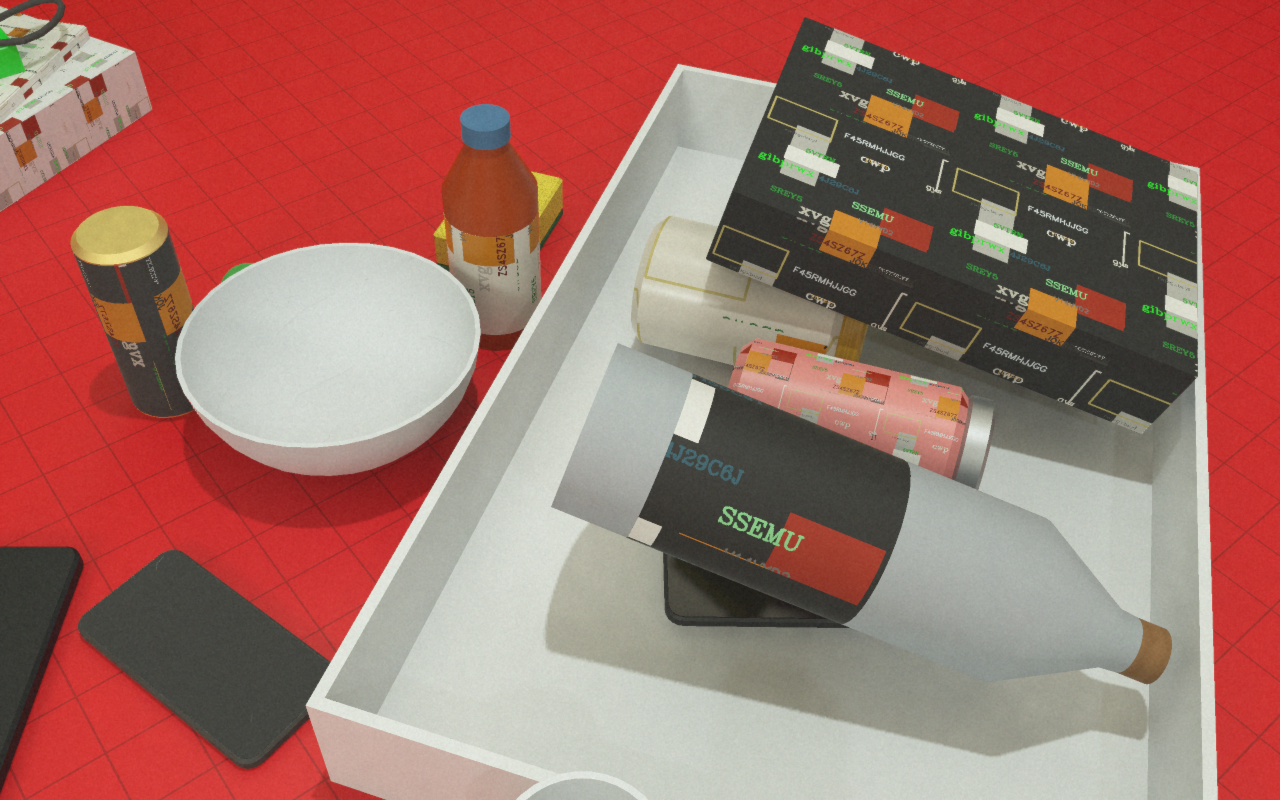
[request] By how much does the camera's distance to the bowl @ (330, 356) exceed its distance to the can @ (137, 301)? Roughly is fine.
[reply] 107 millimetres
[request] By how much does the camera's distance to the spot at (9, 40) exceed its distance to the spot at (370, 677)? Roughly is fine.
[reply] 296 millimetres
[request] By how much does the camera's distance to the spot at (83, 453) exceed its distance to the spot at (717, 387)? Roughly is fine.
[reply] 157 millimetres
